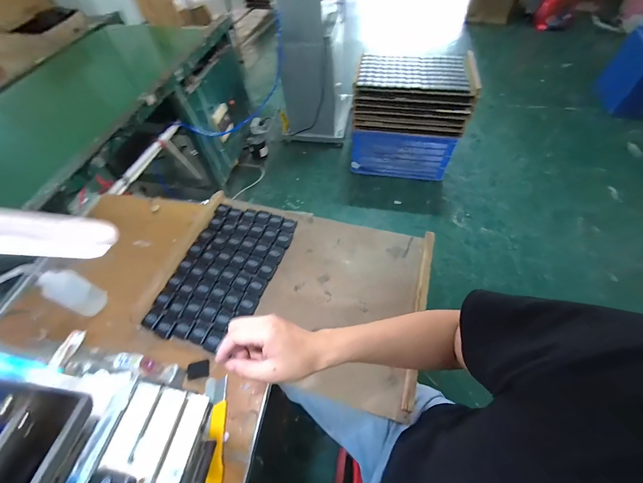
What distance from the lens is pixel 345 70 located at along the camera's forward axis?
217.5cm

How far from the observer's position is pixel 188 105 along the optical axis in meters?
1.255

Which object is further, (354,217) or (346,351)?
(354,217)

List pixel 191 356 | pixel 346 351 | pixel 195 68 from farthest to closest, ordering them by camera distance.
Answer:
pixel 195 68 → pixel 191 356 → pixel 346 351

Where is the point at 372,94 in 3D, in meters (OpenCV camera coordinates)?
(0.252, -0.734, 1.405)

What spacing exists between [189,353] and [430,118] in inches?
58.79

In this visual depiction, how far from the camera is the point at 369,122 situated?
5.063ft

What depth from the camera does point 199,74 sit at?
1.276 meters

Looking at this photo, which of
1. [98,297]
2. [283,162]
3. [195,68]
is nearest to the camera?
[98,297]

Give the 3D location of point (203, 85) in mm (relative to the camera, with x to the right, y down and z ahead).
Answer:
(-551, -731, 1322)

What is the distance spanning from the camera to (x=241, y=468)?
0.479 metres

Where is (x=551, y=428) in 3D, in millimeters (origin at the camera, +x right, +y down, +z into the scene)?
(157, 128, 192)

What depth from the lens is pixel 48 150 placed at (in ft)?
6.070

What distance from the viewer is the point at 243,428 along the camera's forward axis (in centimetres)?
51.0

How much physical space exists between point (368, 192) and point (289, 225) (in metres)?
1.097

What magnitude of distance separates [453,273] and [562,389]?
132.2 cm

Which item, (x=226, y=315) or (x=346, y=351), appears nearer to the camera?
(x=346, y=351)

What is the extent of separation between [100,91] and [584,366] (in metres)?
2.840

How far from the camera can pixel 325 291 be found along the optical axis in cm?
64.1

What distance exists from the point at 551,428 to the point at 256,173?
183.6cm

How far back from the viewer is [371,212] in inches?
63.00

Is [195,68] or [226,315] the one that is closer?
[226,315]

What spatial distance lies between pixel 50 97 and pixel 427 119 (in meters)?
2.334
